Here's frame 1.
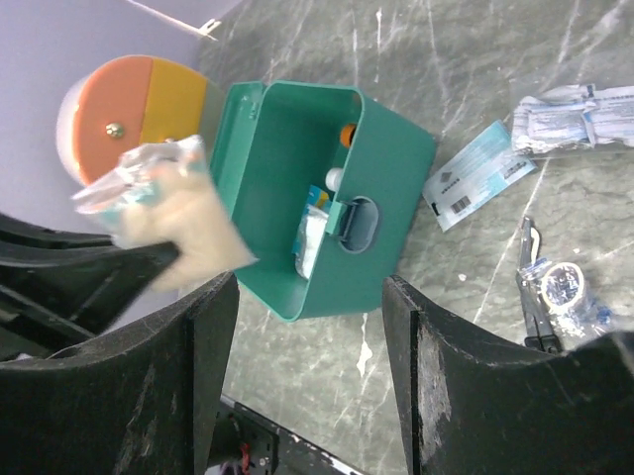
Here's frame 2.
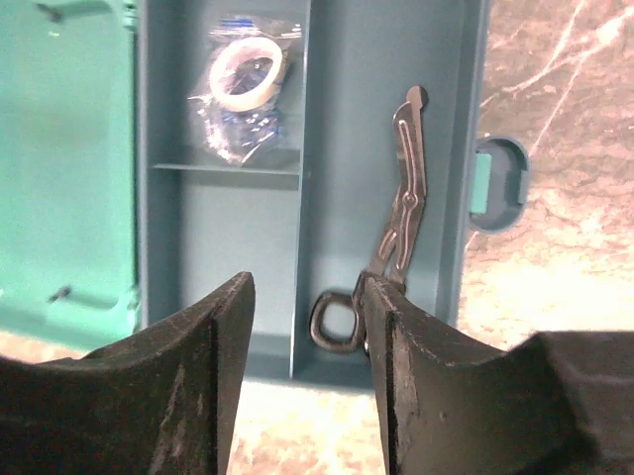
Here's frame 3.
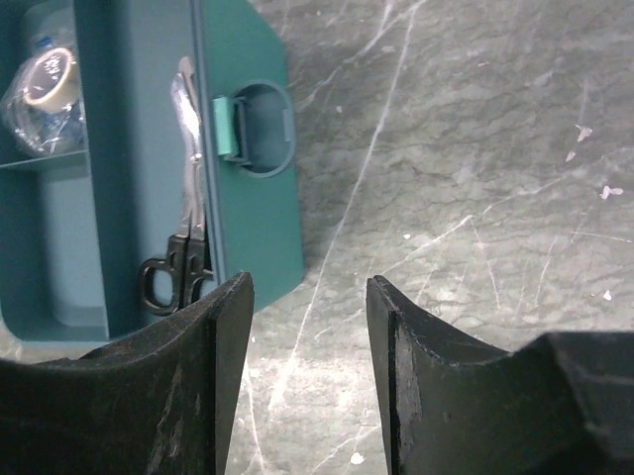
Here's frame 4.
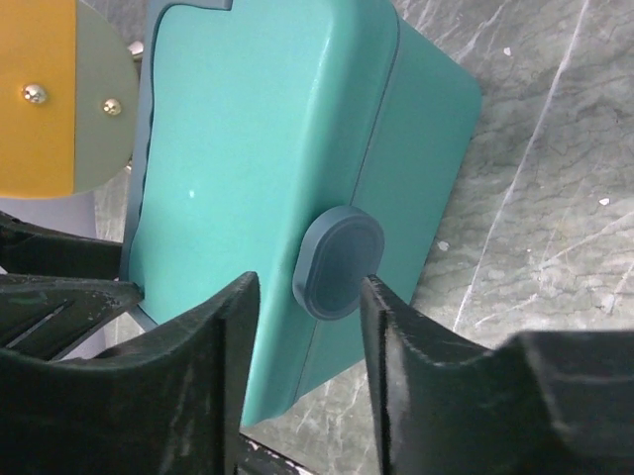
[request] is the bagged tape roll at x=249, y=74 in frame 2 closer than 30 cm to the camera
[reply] yep
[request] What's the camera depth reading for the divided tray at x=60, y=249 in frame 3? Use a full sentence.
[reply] Relative to the camera, the divided tray at x=60, y=249 in frame 3 sits at a depth of 24.9 cm.
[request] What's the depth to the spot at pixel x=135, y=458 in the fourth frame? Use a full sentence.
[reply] The camera is separated from the spot at pixel x=135, y=458 in the fourth frame by 6.2 cm.
